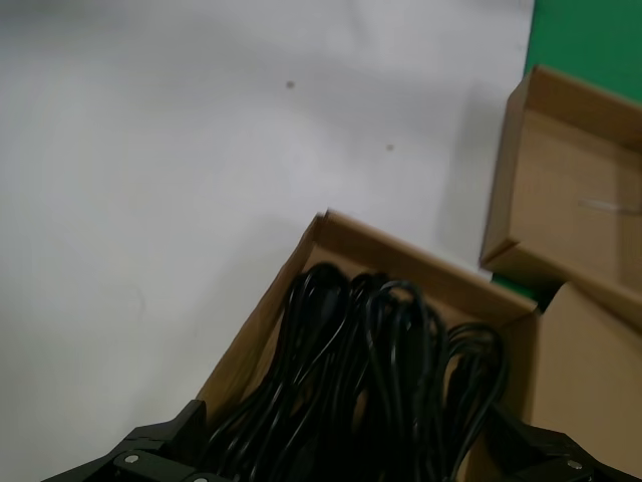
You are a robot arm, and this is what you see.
Prompt: the surface at x=4, y=88 further from lens than the surface at x=140, y=378
Format: JSON
Response: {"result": true}

Prompt: how far between the surface at x=460, y=135 and the surface at x=503, y=320
(Unit: cm) Format: JSON
Response: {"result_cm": 21.5}

Prompt: Which is farther from the spot the photo was taken from, the surface at x=85, y=88 or the surface at x=503, y=320? Format: JSON
Response: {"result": "surface at x=85, y=88"}

Prompt: Let me know the depth of the surface at x=55, y=397. (Unit: cm) Format: JSON
Response: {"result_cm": 26.1}

Prompt: How far off is the surface at x=487, y=160 from whoever took this picture, in cm? Format: JSON
Response: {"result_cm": 42.4}

Prompt: how far away is the surface at x=55, y=397 from the surface at x=4, y=88
(Unit: cm) Format: JSON
Response: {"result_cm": 29.0}

Prompt: How far back from the lens is the surface at x=460, y=135, in cm? Format: JSON
Response: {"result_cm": 43.5}

